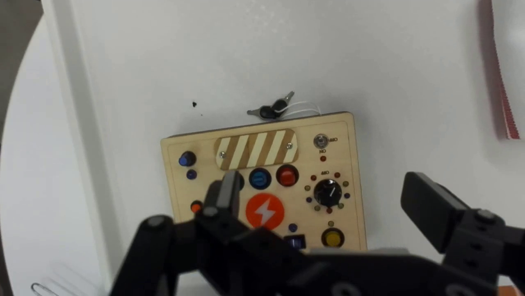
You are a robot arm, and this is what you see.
the black dial at (327, 190) width: 2.5 cm
